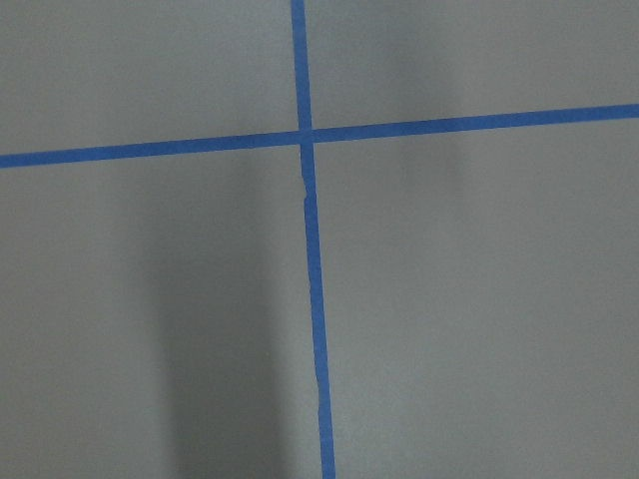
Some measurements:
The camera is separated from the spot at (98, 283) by 0.352 meters.
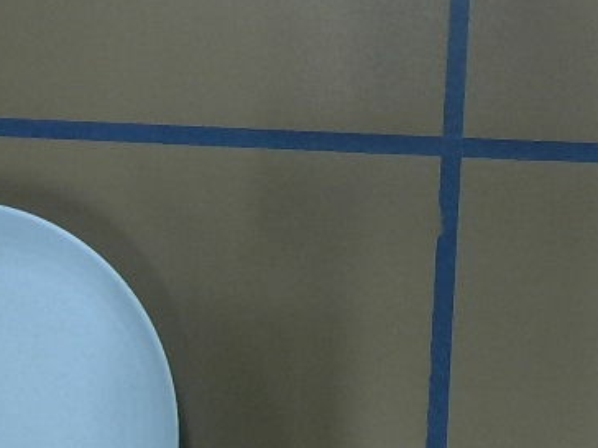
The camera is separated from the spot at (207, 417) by 0.383 meters.
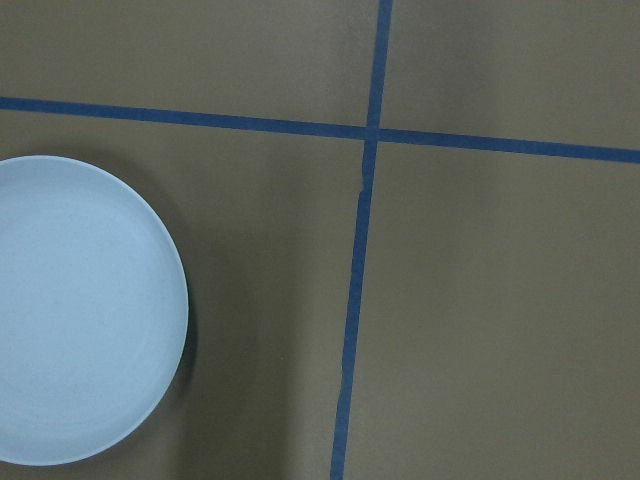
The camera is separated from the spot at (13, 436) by 0.353 meters.
